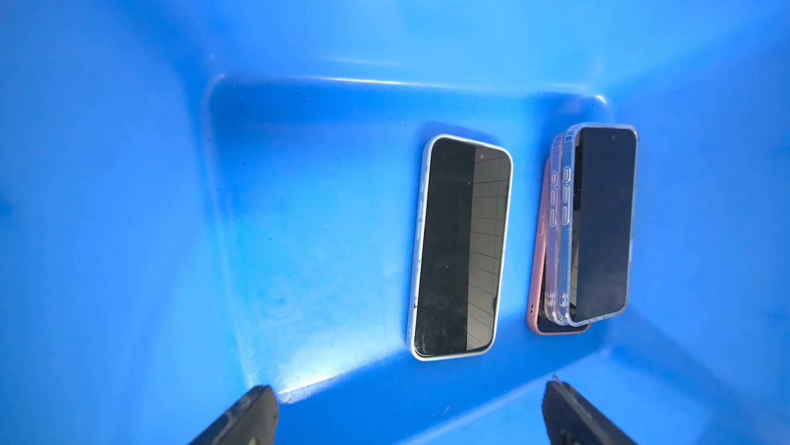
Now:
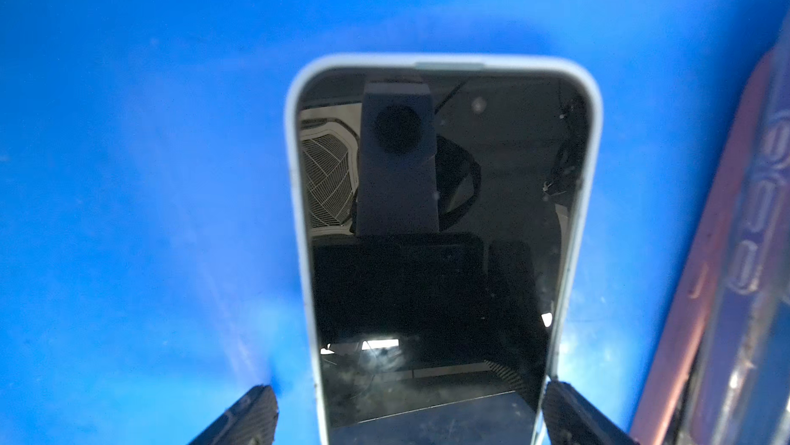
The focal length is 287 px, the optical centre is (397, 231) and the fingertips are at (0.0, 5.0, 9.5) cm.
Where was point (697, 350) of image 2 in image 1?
[544, 259]
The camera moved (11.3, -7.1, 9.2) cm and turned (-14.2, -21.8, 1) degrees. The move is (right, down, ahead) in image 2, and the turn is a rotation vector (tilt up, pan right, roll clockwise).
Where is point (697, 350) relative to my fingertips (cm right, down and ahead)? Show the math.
Same point in image 1: (544, 259)
Lens distortion: small
Without the rotation = (544, 259) rotated by (14.2, 21.8, -1) degrees = (729, 179)
Disparity in y = 179 − 350 = -171 px
Pixels from centre = 179 − 231 = -52 px
Depth = (focal length × move down − pixels from centre × move ahead) / disparity = (287 × (-7.1) − (-52) × 9.2) / (-171) = (-2037.7 − (-478.4)) / (-171) = -1559.3 / (-171) = 9.1 cm
Right of the camera ≈ 9.6 cm
Down from the camera ≈ 3.6 cm
From the fingertips = (right, down, depth) − fingertips = (9.6, 3.6, 9.1) − (0.0, 5.0, 9.5) = (9.6, -1.4, -0.4) cm
Between the fingers? no
